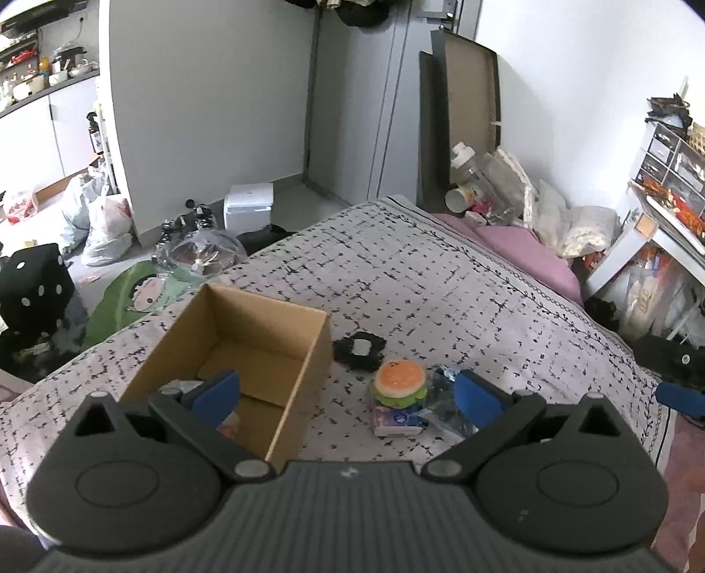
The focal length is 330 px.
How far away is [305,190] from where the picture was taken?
5.429 feet

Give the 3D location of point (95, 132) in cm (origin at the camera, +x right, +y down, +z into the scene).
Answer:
(-110.7, -70.7, 98.2)

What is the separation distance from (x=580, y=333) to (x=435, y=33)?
706mm

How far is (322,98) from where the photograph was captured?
134.3 cm

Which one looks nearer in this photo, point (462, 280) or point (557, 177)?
point (462, 280)

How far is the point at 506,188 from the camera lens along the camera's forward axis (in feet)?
2.321

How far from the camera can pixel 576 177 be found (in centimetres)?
76.1

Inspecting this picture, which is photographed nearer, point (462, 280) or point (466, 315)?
point (466, 315)

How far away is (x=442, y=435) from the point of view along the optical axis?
33.3cm

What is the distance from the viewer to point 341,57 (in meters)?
1.150

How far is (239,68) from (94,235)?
911 mm

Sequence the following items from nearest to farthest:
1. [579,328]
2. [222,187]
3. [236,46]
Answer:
1. [579,328]
2. [236,46]
3. [222,187]

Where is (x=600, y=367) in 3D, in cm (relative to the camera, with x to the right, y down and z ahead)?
(40.4, 11.8, 40.2)

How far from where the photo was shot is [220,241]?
1.104 metres

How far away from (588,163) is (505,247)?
1.545ft

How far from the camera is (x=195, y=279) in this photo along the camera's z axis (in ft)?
3.489

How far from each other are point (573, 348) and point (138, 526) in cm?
55.8

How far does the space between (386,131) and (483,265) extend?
0.890 metres

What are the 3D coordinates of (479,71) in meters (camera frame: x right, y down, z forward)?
(0.383, -0.649, 0.737)

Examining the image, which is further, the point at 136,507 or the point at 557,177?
the point at 557,177

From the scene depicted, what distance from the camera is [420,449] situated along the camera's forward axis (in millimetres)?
320

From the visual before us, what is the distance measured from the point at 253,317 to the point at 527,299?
441mm

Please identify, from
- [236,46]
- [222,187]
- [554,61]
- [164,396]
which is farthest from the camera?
[222,187]
